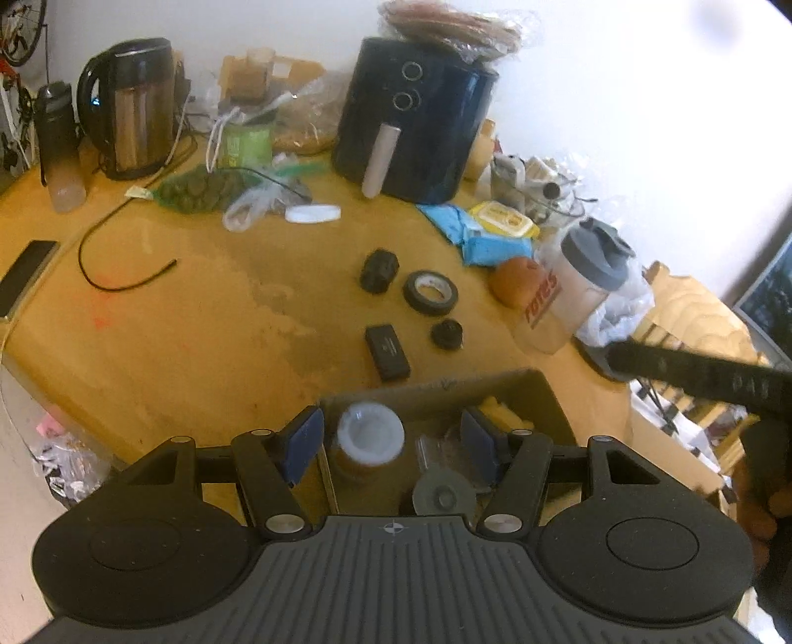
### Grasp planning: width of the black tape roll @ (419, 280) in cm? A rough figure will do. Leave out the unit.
7

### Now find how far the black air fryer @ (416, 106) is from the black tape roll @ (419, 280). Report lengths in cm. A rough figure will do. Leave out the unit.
29

